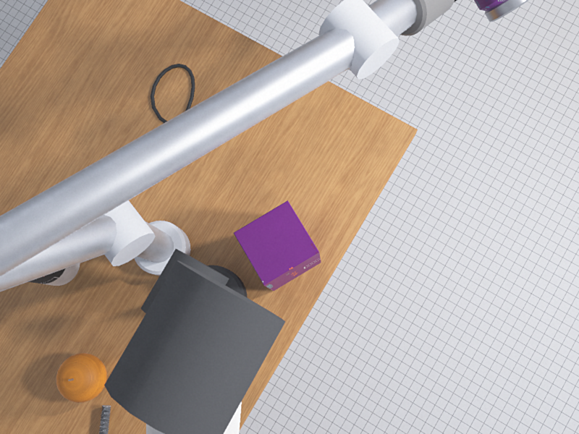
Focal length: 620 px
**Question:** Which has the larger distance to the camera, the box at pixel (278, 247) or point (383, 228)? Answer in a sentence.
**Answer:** Of the box at pixel (278, 247) and point (383, 228), the more distant from the viewpoint is point (383, 228).

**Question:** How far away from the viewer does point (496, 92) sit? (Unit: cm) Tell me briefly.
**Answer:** Point (496, 92) appears at a camera distance of 154.9 centimeters.

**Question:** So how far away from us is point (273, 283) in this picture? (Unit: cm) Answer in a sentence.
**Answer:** From the viewpoint of this photo, point (273, 283) is 72.9 centimeters away.

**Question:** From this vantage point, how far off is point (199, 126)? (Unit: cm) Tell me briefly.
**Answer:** Point (199, 126) sits 52.8 centimeters from the camera.

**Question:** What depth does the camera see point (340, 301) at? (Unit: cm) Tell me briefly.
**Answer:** The depth of point (340, 301) is 148.5 centimeters.

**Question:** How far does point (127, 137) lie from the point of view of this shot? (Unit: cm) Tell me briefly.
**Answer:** The depth of point (127, 137) is 86.2 centimeters.

